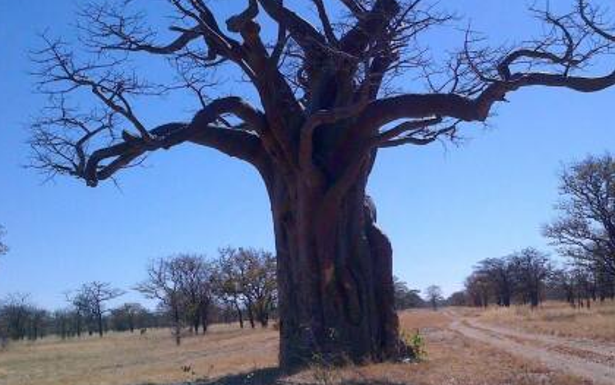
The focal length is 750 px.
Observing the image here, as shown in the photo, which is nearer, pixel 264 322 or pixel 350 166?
pixel 350 166

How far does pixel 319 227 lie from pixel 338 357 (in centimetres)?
293

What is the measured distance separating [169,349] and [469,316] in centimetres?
2898

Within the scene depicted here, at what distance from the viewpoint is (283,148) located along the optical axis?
16329mm

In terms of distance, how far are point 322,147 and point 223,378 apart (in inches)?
220

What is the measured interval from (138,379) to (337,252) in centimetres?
595

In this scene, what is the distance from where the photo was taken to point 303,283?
16087mm

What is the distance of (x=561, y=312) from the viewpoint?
4781 centimetres

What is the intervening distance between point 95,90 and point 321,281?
6.08m

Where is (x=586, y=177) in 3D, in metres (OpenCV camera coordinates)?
(16.43, -0.88, 43.10)

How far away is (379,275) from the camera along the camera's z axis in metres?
17.3

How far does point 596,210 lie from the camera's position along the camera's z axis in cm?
4302

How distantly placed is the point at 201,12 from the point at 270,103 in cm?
231

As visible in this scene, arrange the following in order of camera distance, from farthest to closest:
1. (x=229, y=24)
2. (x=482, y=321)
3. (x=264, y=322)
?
(x=264, y=322) > (x=482, y=321) > (x=229, y=24)

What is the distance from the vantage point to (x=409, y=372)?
13.7 meters

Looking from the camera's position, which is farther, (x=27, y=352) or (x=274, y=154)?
(x=27, y=352)

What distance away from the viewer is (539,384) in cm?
1085

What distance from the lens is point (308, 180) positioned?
15.9 meters

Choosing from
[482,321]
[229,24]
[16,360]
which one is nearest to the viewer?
[229,24]

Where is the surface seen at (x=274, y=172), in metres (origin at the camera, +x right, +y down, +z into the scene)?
(-0.75, -0.47, 17.38)

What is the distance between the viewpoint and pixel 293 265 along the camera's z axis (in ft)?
54.5

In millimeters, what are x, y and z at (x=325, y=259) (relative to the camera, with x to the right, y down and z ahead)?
(400, 1458, 16137)

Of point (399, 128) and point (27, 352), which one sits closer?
point (399, 128)
